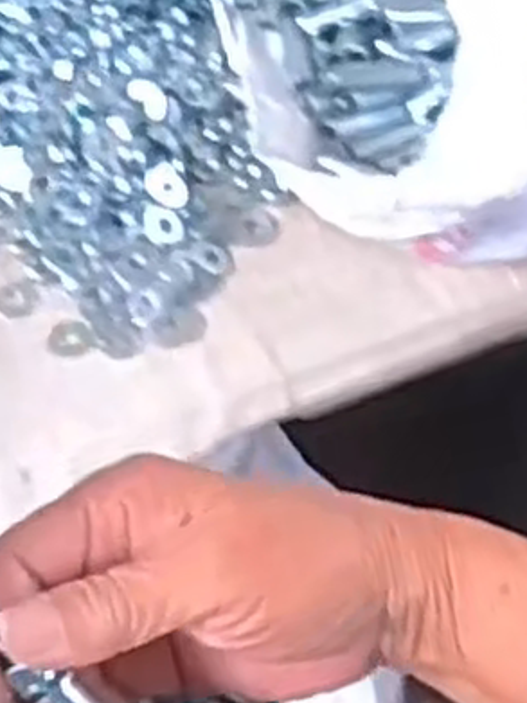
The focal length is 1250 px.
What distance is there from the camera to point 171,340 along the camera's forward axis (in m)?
0.553

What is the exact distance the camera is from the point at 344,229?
58.4 centimetres

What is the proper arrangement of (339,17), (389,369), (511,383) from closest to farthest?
(389,369) < (339,17) < (511,383)

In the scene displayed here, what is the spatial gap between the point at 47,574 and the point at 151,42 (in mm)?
347

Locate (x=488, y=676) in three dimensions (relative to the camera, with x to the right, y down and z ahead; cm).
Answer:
(6.5, 9.4, 36.1)

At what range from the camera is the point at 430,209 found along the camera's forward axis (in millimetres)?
523

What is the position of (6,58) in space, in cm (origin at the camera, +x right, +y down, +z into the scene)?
(-12.5, -14.3, 61.2)

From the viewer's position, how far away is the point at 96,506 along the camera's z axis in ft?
1.153

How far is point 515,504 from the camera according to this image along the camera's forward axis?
72.7 centimetres

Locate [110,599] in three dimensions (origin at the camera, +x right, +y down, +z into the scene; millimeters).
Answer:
(-40, 65, 334)

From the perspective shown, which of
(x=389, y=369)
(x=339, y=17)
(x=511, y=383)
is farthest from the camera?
(x=511, y=383)

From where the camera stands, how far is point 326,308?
0.566 metres

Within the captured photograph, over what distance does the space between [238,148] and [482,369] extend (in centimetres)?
22.5

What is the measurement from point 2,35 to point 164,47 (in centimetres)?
7.9

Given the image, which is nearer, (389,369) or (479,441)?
(389,369)

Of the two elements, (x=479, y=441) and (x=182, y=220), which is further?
(x=479, y=441)

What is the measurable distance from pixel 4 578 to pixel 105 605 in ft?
0.099

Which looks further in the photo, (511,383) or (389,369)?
(511,383)

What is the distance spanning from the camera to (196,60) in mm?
612

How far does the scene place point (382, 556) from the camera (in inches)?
13.97

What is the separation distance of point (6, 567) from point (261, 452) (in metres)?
0.316

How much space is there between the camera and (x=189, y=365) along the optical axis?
0.548 metres

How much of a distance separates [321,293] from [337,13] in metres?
0.151
